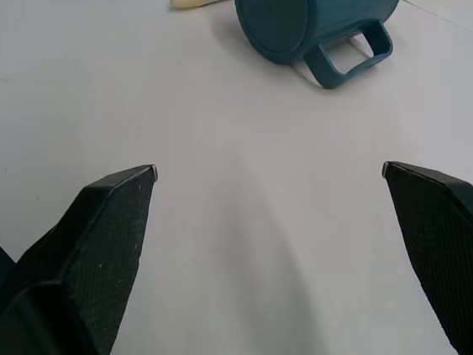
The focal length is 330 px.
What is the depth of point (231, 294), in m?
0.130
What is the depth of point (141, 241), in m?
0.089
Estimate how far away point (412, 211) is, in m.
0.086
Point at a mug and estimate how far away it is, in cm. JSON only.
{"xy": [302, 2], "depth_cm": 19.1}
